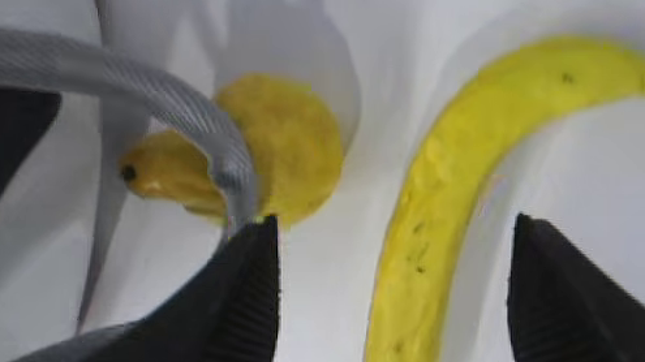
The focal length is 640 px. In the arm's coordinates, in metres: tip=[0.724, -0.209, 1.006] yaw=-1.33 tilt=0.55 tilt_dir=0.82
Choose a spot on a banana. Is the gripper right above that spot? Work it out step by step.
Banana: pixel (425, 235)
Spot straight below the gripper: (510, 194)
Gap right in the image ≈ -0.034 m
Gap up in the image ≈ -0.015 m
Image right, in the arm's axes = (cos(yaw), sin(yaw)) = (cos(-1.33), sin(-1.33)) = (0.238, -0.971)
Image up, in the arm's axes = (-sin(yaw), cos(yaw)) = (0.971, 0.238)
Move = gap right × image right + gap up × image up = -0.034 × (0.238, -0.971) + (-0.015) × (0.971, 0.238) = (-0.023, 0.029) m
New position = tip + move = (0.724, -0.209) + (-0.023, 0.029) = (0.701, -0.180) m
Length of the move = √((-0.023)² + 0.029²) = 0.037 m
Lined up (within 0.02 m)? 0.037 ≥ 0.02, so no
